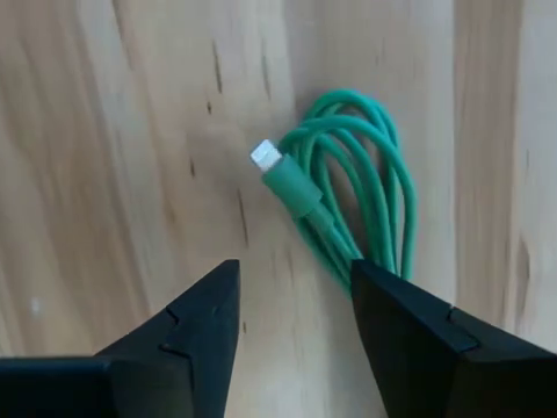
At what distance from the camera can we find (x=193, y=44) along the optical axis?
0.11 m

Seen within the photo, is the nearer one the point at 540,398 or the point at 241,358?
the point at 540,398

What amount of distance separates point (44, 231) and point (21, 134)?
0.03 metres

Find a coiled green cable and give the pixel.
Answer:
(293, 187)

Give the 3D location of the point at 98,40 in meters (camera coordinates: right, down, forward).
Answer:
(-0.052, -0.049, 0.106)

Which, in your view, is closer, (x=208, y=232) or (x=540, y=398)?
(x=540, y=398)

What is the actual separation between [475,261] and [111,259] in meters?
0.12

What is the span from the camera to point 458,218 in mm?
121

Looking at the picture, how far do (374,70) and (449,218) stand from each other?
0.05m

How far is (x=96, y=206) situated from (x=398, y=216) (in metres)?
0.10

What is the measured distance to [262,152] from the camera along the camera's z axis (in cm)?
10.8

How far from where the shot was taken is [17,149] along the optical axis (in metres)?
0.12

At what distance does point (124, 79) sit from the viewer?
10.9cm

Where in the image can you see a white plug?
[265,153]

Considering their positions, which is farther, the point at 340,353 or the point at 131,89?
the point at 340,353

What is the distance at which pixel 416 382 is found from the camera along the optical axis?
0.233 feet

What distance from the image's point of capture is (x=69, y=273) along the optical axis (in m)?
0.13

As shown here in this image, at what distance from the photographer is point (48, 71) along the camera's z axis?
109 mm

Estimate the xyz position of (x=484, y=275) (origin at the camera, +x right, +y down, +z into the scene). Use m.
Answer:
(0.068, 0.022, 0.127)
